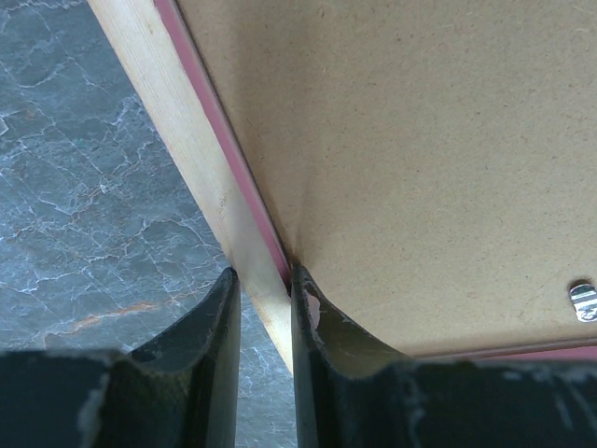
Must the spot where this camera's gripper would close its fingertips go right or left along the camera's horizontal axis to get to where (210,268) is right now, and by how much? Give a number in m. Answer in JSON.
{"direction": "left", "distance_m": 0.025}

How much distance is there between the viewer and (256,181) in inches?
5.44

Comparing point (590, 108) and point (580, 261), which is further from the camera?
point (580, 261)

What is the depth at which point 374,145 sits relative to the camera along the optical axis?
0.417ft

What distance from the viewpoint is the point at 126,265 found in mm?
168

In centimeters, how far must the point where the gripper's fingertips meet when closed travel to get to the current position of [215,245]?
2.5

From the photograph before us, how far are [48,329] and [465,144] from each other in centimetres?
21.0

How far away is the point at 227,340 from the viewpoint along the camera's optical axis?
3.19 inches

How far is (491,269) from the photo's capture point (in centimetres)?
15.2

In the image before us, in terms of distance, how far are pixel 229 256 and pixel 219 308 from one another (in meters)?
0.050

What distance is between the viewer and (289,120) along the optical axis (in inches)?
4.90

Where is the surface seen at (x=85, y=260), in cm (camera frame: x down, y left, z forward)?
(1.6, 9.2, 16.8)

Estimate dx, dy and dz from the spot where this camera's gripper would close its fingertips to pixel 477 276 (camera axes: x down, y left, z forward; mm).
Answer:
(1, -78, 6)

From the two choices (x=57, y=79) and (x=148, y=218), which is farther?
(x=148, y=218)

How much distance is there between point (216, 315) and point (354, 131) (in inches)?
2.71

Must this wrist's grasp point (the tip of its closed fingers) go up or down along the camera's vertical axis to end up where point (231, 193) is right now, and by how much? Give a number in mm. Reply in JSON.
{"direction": "up", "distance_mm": 29}

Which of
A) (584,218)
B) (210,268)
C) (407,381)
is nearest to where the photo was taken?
(407,381)

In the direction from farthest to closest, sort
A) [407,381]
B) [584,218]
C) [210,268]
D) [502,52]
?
1. [210,268]
2. [584,218]
3. [502,52]
4. [407,381]

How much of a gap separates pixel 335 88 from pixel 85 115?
0.266 feet

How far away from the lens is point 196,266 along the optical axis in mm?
166

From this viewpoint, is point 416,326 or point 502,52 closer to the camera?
point 502,52

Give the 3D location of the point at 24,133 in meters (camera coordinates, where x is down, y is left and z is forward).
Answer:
(-0.031, 0.095, 0.132)

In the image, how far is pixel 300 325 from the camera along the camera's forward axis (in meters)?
0.090

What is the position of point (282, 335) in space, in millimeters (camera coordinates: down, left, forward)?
(23, 4, 84)

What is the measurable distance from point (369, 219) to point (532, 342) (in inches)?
3.63

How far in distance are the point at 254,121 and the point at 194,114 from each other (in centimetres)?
1.9

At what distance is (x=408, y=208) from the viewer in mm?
140
